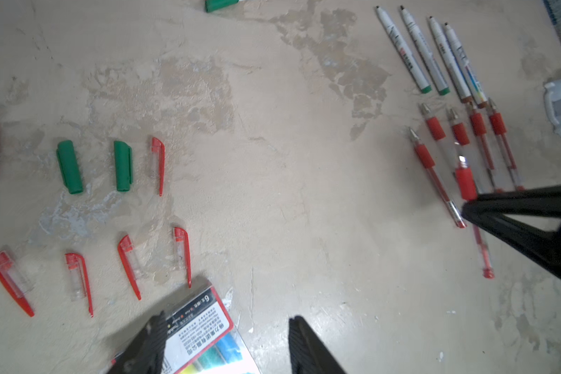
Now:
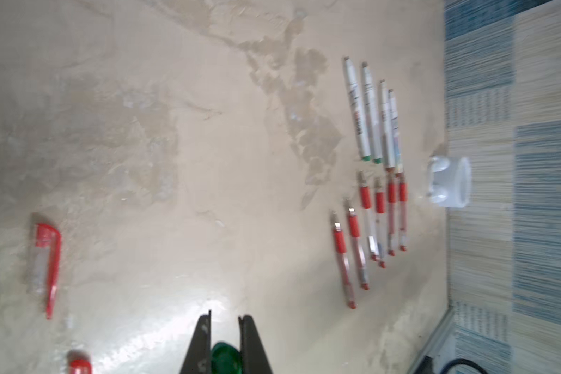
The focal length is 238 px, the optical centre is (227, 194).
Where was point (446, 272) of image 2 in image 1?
out of view
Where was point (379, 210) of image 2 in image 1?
[461, 142]
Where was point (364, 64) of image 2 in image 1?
[401, 7]
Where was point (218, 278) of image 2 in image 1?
[276, 191]
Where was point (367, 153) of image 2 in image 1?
[425, 85]
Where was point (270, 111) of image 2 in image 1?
[303, 61]
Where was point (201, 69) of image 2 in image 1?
[241, 41]
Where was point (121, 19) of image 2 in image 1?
[187, 23]
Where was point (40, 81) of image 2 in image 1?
[149, 64]
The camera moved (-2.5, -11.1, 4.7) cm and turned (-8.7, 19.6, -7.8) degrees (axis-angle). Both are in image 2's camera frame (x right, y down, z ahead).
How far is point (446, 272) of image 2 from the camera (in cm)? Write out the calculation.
In image 1: out of view, so can't triangulate
Depth ≈ 59.5 cm
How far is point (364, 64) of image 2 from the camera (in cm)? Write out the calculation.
In image 1: (401, 7)
Lens distortion: small, but non-square pixels can throw off triangulation
Depth ≈ 33.5 cm
